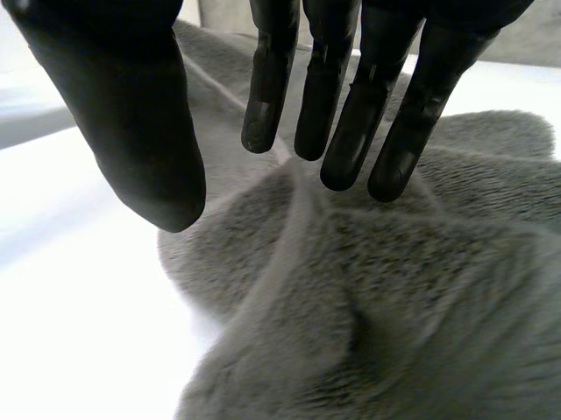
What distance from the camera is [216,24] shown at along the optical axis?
2.988ft

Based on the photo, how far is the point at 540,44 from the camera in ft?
1.86

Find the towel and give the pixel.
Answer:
(394,306)

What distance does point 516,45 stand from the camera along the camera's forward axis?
0.58m

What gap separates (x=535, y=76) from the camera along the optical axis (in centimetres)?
53.2

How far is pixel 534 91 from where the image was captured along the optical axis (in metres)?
0.47

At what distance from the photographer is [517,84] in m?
0.50

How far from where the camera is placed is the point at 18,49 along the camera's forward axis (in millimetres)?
501

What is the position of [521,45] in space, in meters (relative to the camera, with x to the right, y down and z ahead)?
(0.415, -0.276, 0.580)

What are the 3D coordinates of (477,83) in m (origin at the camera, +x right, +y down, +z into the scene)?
(0.295, -0.183, 0.505)

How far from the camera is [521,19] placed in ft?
1.86
